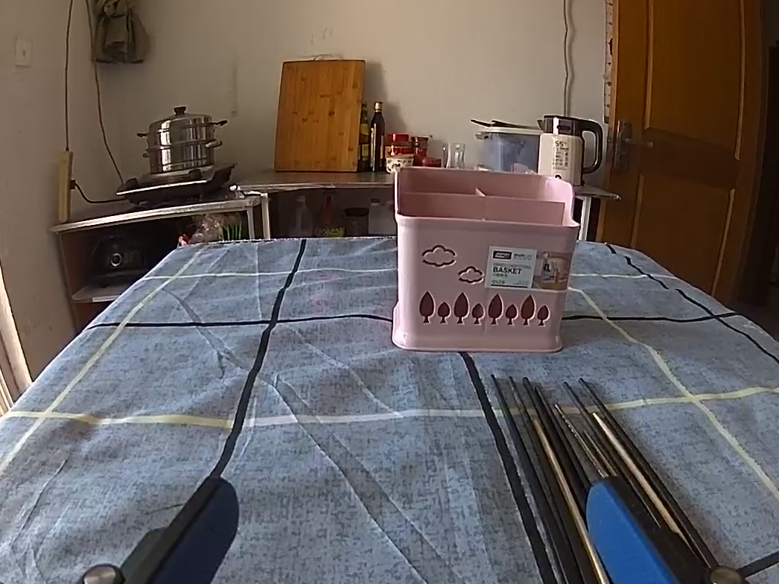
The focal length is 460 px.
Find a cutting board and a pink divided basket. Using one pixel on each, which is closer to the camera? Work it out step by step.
Cutting board: at (319, 116), depth ≈ 147.6 cm
Pink divided basket: at (482, 267), depth ≈ 34.9 cm
Depths: 34.9 < 147.6
Closer: pink divided basket
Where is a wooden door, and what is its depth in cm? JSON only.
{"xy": [668, 108], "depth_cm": 128.8}
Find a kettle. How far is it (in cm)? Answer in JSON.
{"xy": [569, 148], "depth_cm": 124.7}
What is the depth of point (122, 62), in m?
1.25
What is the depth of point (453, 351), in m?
0.37
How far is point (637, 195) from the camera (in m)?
1.44
